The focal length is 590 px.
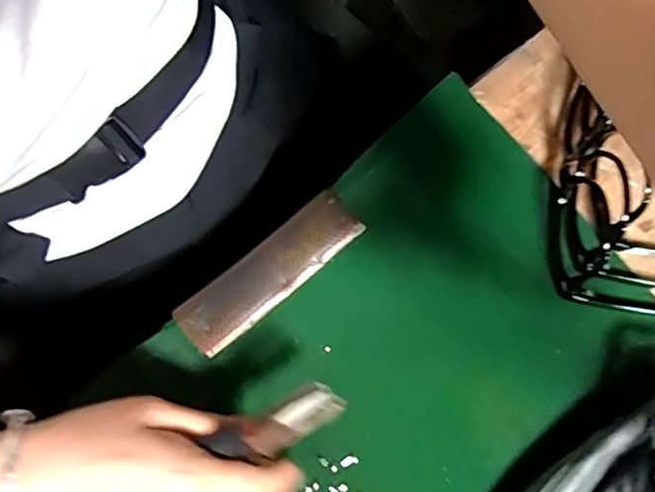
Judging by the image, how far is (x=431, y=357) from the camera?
33.5 cm

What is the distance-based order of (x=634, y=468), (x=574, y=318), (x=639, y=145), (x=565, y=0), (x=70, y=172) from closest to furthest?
1. (x=639, y=145)
2. (x=565, y=0)
3. (x=634, y=468)
4. (x=574, y=318)
5. (x=70, y=172)

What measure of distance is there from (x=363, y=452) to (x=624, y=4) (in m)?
0.257

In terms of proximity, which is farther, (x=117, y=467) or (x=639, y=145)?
(x=117, y=467)

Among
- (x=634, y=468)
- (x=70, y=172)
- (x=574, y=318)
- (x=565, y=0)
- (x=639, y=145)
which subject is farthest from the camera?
(x=70, y=172)

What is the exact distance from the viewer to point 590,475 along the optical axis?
0.294 m

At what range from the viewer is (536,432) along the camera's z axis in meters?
0.325

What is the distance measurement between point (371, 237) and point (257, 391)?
4.37 inches

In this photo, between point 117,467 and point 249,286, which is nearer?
point 117,467

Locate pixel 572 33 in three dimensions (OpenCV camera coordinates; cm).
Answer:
(8.1, -7.0, 19.1)

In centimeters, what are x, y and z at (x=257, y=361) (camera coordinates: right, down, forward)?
(-4.1, 6.7, 34.5)

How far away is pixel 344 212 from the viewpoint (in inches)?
13.85

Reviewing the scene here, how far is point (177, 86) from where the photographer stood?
1.275 feet

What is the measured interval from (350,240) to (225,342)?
0.094 metres

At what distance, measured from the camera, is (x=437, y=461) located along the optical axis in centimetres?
32.4

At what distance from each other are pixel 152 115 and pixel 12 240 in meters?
0.120

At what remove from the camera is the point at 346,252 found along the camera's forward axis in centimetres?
35.2

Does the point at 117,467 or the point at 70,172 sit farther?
the point at 70,172

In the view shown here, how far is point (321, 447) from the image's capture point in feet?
1.085

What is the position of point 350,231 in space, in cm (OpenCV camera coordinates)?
(1.4, -0.8, 34.8)

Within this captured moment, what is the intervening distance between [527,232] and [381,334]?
0.107m

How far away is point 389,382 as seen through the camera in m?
0.336

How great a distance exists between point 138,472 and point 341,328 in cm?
13.9
